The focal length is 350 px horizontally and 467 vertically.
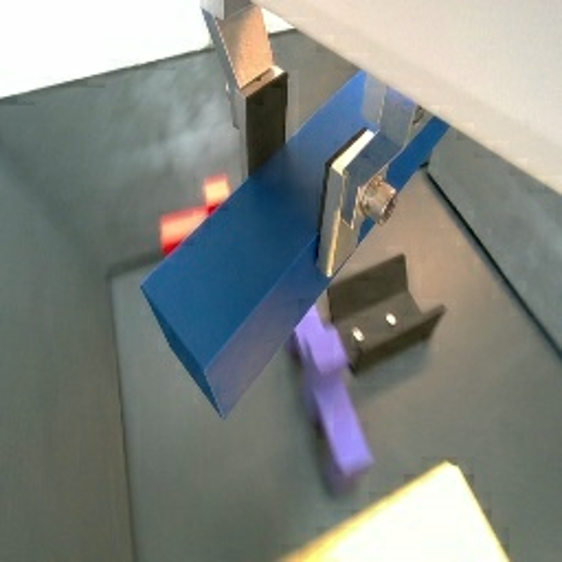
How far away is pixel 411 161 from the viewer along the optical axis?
0.194m

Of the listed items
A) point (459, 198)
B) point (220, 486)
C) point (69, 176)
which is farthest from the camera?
point (459, 198)

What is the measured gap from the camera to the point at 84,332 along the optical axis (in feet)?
1.354

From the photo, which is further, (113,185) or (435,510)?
(113,185)

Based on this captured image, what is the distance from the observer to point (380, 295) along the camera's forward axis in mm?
471

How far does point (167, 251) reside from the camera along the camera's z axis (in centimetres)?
44.7

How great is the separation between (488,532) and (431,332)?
0.614ft

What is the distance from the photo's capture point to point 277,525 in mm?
350

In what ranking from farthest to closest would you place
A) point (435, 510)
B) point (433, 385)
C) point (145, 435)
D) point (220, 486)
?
point (433, 385)
point (145, 435)
point (220, 486)
point (435, 510)

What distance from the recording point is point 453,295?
48.8 cm

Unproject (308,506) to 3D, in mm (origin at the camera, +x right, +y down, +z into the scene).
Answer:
(36, 175, 359)

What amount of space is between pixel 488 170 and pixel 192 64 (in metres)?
0.475

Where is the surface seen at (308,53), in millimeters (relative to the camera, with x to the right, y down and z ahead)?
(60, -302, 599)

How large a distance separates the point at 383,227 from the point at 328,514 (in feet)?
1.102

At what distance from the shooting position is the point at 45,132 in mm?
453

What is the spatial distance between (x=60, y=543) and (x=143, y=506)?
0.271ft

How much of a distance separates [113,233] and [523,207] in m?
0.597

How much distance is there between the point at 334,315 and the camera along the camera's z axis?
454 millimetres

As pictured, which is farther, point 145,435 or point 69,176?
point 69,176

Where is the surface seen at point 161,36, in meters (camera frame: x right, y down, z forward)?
(-0.164, -0.270, 0.495)

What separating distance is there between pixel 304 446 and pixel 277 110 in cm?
30.6

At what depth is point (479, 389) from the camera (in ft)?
1.382

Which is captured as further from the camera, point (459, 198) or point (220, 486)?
point (459, 198)
